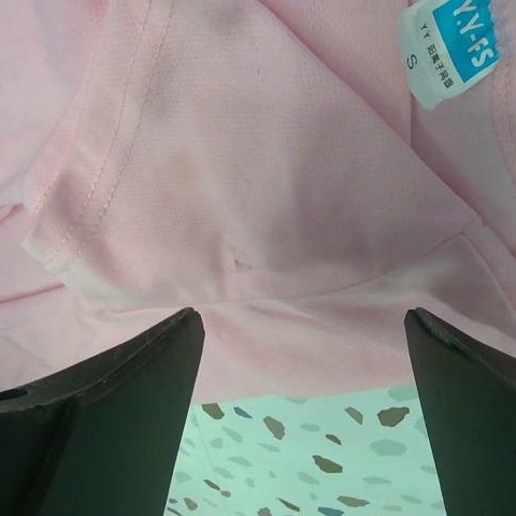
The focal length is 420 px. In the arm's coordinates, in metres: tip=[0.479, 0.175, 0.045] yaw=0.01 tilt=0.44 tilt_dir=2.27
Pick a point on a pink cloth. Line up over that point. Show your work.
Pink cloth: pixel (241, 166)
Going straight down, the gripper lands at: (318, 283)
Offset right in the picture ≈ -0.031 m
Offset up in the picture ≈ 0.044 m
Picture right, in the arm's axes = (cos(yaw), sin(yaw)) = (cos(0.01), sin(0.01)) = (1.000, 0.010)
Picture up, in the arm's axes = (-sin(yaw), cos(yaw)) = (-0.010, 1.000)
Move = offset right * picture right + offset up * picture up = -0.031 * (1.000, 0.010) + 0.044 * (-0.010, 1.000) = (-0.031, 0.044) m
Target = tip + move = (0.479, 0.175) + (-0.031, 0.044) = (0.448, 0.219) m
Distance to move = sqrt((-0.031)^2 + 0.044^2) = 0.054 m
Lined up before moving (within 0.02 m)? 0.054 >= 0.02, so no
